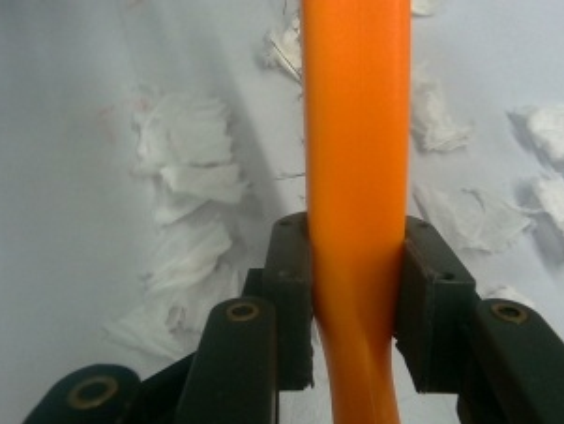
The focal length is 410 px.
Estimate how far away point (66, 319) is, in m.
0.18
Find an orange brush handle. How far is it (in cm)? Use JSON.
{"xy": [355, 30], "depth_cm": 7.7}
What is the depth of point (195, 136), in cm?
21.5
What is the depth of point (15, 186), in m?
0.20
